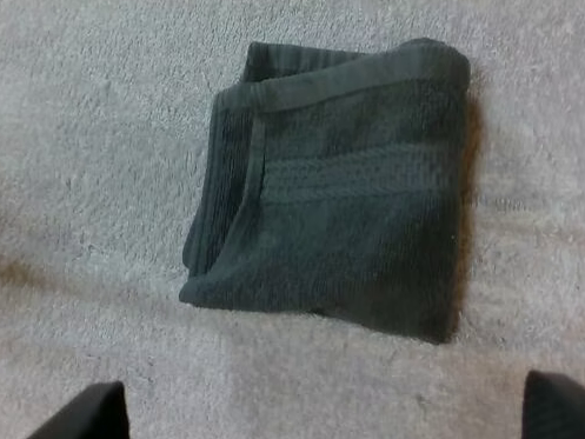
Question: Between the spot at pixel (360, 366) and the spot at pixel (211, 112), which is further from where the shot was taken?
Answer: the spot at pixel (211, 112)

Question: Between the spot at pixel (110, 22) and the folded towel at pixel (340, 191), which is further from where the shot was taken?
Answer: the spot at pixel (110, 22)

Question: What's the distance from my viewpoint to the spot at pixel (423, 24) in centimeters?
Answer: approx. 39.6 centimetres

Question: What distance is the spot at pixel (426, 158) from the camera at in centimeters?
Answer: approx. 37.2 centimetres

